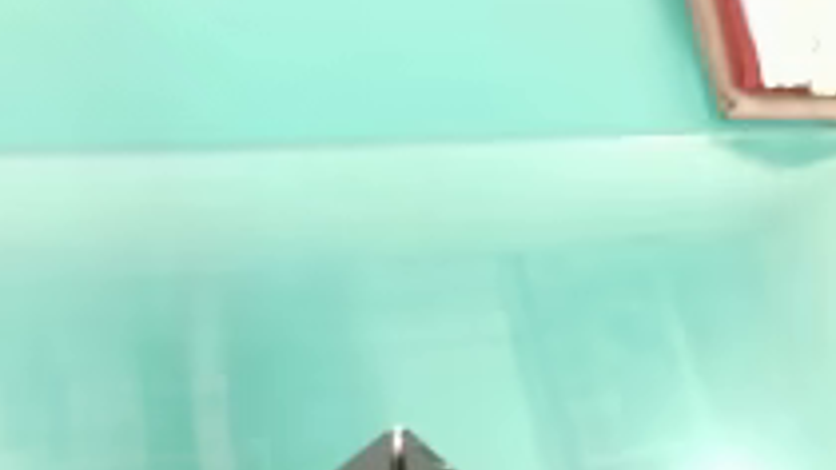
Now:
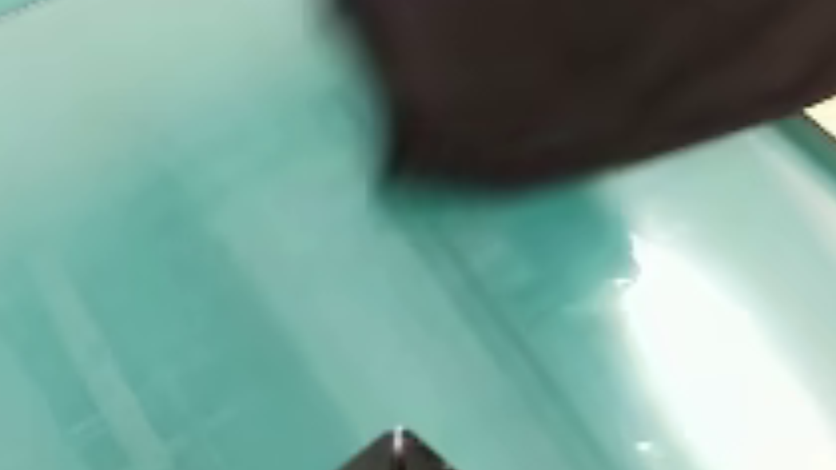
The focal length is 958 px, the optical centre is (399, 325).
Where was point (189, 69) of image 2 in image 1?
[593, 242]
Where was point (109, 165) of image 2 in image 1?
[508, 299]
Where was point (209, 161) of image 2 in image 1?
[589, 327]
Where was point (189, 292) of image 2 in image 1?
[542, 435]
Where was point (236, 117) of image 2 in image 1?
[621, 298]
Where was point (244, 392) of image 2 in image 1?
out of view
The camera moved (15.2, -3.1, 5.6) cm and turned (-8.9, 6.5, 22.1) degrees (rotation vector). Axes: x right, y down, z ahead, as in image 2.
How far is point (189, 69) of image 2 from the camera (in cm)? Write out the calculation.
In image 1: (593, 242)
Lens distortion: small
With the camera's turn undone = (593, 242) rotated by (8.9, -6.5, -22.1) degrees = (414, 47)
Shift in x = 414 - 189 = 225 px
Pixels from centre = 414 - 399 = 15 px
Depth = (focal length * move right - pixels from centre * move ahead) / shift = (958 * 15.2 - 15 * 5.6) / 225 = (14561.6 - 84) / 225 = 14477.6 / 225 = 64.3 cm
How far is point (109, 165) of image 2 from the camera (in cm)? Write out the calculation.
In image 1: (508, 299)
Lens distortion: small
With the camera's turn undone = (508, 299) rotated by (8.9, -6.5, -22.1) degrees = (356, 133)
Shift in x = 356 - 109 = 247 px
Pixels from centre = 356 - 399 = -43 px
Depth = (focal length * move right - pixels from centre * move ahead) / shift = (958 * 15.2 - (-43) * 5.6) / 247 = (14561.6 - (-240.8)) / 247 = 14802.4 / 247 = 59.9 cm
